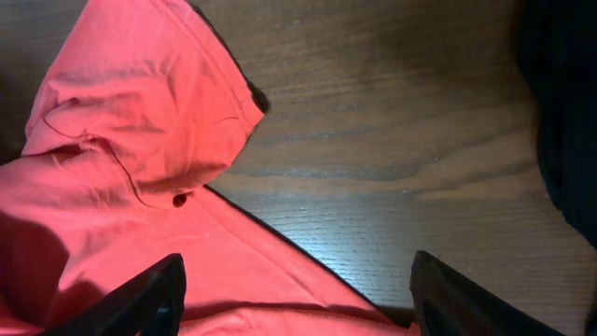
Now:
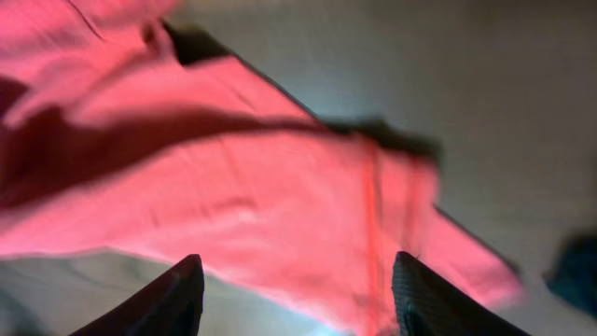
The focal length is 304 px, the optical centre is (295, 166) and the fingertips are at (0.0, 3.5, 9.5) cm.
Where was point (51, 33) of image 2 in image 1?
[104, 195]
